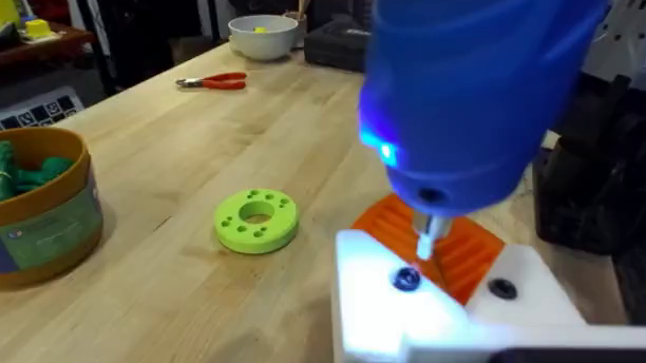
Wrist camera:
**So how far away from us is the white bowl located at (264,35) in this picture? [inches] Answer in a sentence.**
Relative to the camera, the white bowl located at (264,35) sits at a depth of 30.9 inches.

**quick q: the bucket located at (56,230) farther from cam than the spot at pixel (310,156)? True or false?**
False.

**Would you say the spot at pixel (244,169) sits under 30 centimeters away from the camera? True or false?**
False.

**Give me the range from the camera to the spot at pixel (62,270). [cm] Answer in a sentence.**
The spot at pixel (62,270) sits 36.0 centimeters from the camera.

